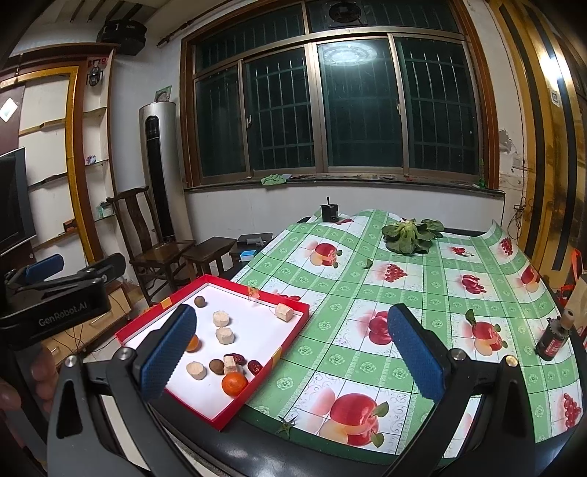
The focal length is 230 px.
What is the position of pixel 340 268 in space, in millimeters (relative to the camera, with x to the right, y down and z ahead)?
(124, 67, 554)

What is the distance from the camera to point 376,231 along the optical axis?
68.0cm

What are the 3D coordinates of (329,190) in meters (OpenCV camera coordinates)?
(0.267, -0.357, 1.540)

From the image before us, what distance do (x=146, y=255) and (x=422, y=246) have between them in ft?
5.723

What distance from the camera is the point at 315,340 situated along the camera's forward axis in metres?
0.340

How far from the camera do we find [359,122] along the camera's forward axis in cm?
145.3

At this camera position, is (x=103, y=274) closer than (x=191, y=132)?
Yes

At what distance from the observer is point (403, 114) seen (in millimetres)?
1196

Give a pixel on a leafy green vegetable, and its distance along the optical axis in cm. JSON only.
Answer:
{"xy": [409, 233], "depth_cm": 59.3}

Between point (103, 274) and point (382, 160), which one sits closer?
point (103, 274)

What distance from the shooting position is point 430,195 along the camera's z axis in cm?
126.2

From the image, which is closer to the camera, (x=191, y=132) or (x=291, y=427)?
(x=291, y=427)

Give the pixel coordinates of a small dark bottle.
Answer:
(552,339)

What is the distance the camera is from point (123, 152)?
58.40 inches

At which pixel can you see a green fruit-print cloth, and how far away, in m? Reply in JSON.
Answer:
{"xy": [421, 293], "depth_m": 0.411}

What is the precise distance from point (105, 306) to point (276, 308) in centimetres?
31.8

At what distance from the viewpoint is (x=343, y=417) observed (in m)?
0.205

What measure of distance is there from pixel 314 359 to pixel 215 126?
213.6 cm

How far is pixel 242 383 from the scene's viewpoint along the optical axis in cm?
23.0

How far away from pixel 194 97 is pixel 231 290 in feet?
7.197
